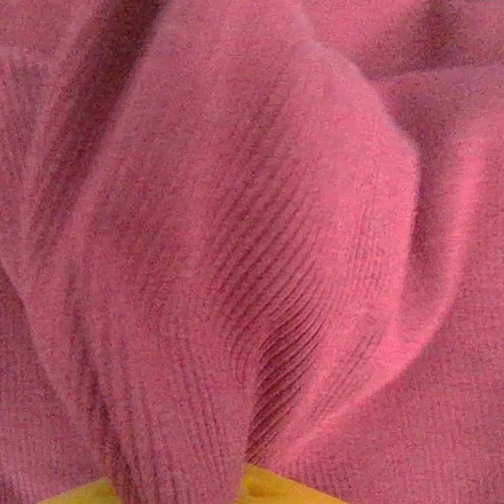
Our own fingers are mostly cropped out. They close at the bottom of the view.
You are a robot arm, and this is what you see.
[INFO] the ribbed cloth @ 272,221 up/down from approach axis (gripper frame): up by 4.7 centimetres
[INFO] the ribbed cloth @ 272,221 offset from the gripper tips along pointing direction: 0.9 centimetres
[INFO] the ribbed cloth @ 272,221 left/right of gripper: right
